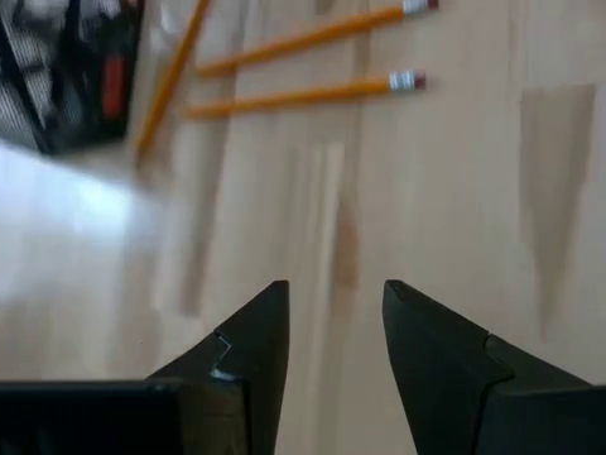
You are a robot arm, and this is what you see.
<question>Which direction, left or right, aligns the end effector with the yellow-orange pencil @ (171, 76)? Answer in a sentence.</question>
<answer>Measured against the claw, the yellow-orange pencil @ (171, 76) lies left.</answer>
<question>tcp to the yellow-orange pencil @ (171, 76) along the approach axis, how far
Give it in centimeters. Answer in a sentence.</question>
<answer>The fingertips would come level with the yellow-orange pencil @ (171, 76) after a forward move of 24.7 centimeters.</answer>
